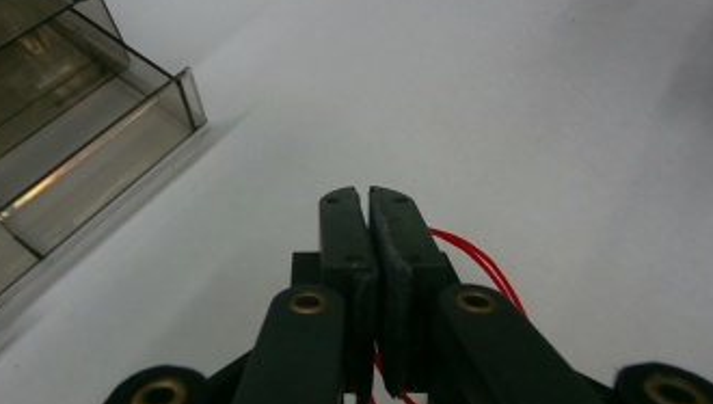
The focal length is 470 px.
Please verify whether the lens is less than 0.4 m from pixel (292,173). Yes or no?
yes

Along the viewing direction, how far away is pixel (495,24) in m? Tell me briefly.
The distance between the lens and pixel (495,24) is 0.232 m.

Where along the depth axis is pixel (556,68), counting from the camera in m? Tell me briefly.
Along the camera's viewing axis, pixel (556,68) is 0.217 m out.

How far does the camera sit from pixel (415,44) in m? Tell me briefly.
The depth of pixel (415,44) is 0.223 m.

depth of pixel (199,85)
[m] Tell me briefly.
Pixel (199,85) appears at a camera distance of 0.205 m.

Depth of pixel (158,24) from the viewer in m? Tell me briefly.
From the lens, pixel (158,24) is about 0.227 m away.

